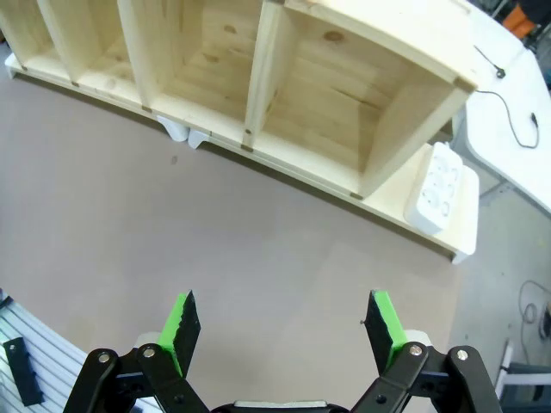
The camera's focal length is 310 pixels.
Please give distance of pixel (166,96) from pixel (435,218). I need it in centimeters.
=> approx. 48.9 cm
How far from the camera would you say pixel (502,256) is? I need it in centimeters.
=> approx. 165.4 cm
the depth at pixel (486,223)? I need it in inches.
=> approx. 67.7 in
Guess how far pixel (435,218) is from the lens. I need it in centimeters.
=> approx. 46.4 cm
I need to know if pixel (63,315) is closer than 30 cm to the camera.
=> no
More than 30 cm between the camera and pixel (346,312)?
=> yes
